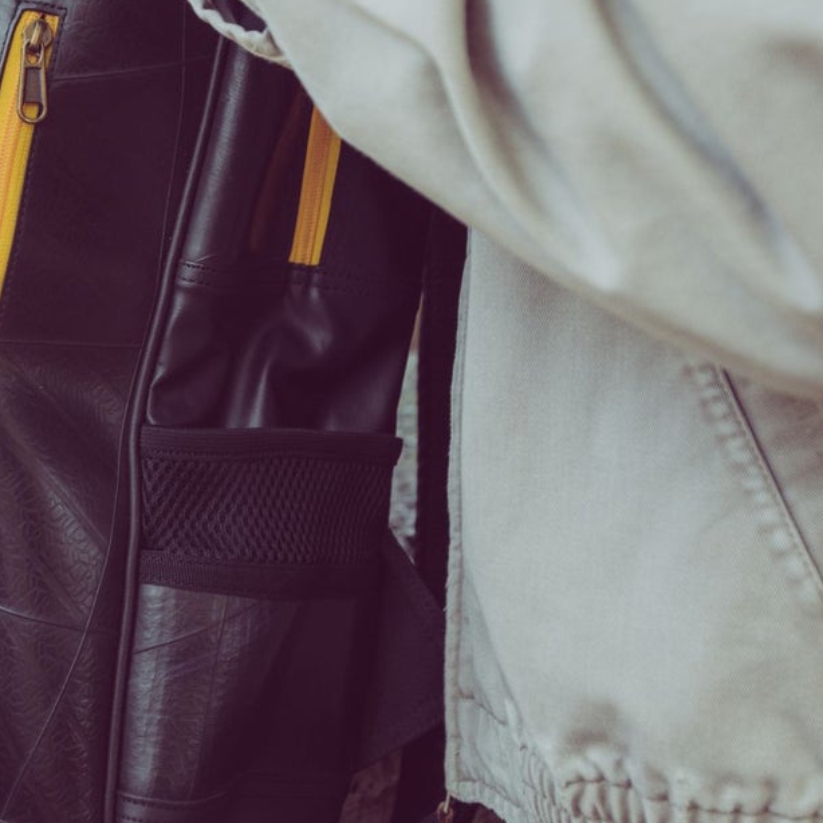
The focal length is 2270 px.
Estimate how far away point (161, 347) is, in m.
0.754
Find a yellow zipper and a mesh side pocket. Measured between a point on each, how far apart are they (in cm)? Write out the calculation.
Yellow zipper: at (2, 196), depth ≈ 74.4 cm
Mesh side pocket: at (262, 505), depth ≈ 76.0 cm
Difference across the image ≈ 13.3 cm
Depth difference = 76.0 - 74.4 = 1.6 cm
Distance = √(difference across the image² + depth difference²) = √(13.3² + 1.6²) = 13.4 cm
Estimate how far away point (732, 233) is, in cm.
56.2
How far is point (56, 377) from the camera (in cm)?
75.2
